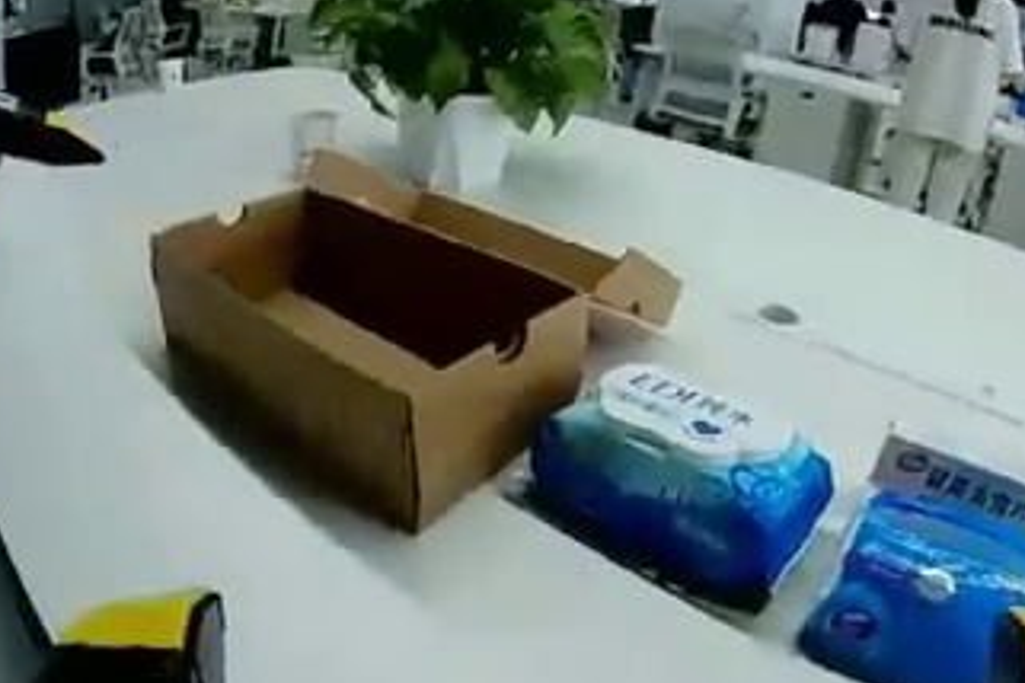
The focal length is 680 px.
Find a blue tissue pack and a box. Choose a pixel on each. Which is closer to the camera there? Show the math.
Blue tissue pack: at (697, 489), depth: about 31.4 cm
Box: at (400, 346), depth: about 48.7 cm
Depths: 31.4 < 48.7
Answer: blue tissue pack
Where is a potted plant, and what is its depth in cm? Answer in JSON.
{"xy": [486, 49], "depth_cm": 73.6}
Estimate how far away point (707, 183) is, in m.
1.015
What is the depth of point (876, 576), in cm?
27.4
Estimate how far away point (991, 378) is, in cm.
56.2
